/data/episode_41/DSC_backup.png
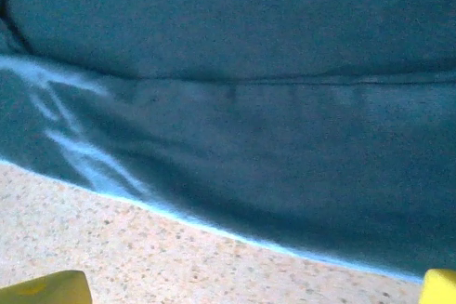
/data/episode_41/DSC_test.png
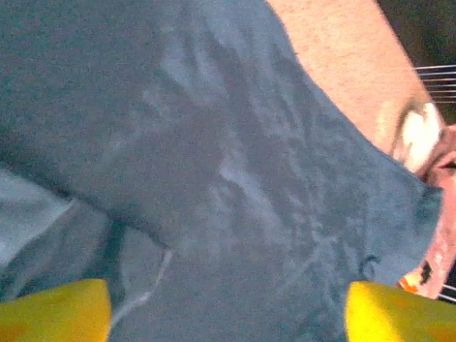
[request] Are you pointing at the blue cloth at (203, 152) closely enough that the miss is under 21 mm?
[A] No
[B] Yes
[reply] [A] No
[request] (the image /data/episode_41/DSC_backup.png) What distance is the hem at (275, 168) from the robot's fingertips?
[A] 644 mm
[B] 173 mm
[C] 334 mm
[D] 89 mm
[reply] [D] 89 mm
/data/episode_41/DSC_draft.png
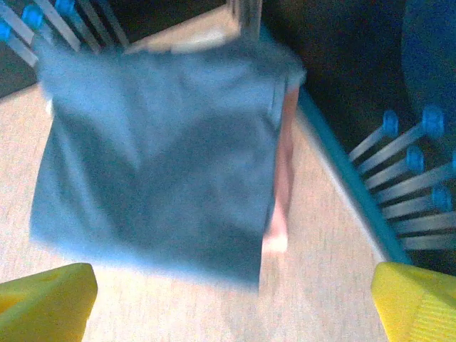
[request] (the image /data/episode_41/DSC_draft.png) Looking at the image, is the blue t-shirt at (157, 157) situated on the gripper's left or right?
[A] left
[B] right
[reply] [A] left
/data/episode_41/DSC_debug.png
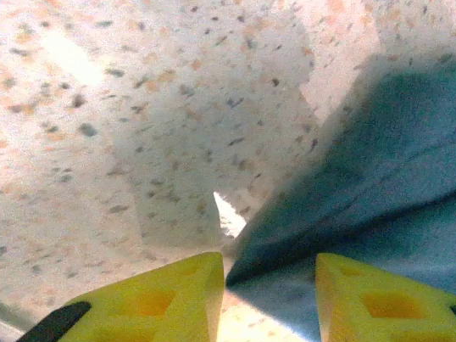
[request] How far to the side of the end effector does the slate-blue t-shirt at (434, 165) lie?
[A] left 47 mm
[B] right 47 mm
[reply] [B] right 47 mm
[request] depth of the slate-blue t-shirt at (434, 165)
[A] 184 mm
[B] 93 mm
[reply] [B] 93 mm
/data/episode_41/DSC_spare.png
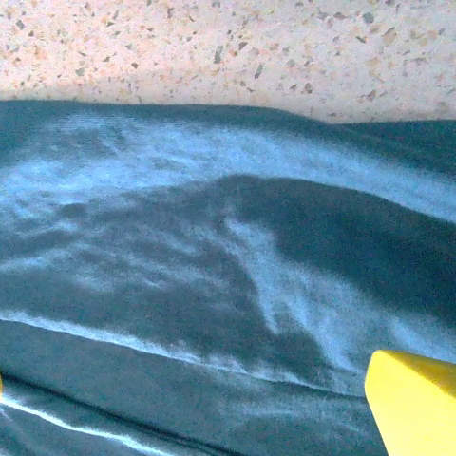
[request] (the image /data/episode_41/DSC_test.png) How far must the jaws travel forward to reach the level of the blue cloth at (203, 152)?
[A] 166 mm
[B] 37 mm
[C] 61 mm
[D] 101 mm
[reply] [A] 166 mm
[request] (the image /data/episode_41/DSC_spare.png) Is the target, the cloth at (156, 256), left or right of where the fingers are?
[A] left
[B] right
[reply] [A] left
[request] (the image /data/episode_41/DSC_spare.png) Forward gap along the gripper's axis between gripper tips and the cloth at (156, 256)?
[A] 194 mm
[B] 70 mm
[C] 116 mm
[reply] [B] 70 mm
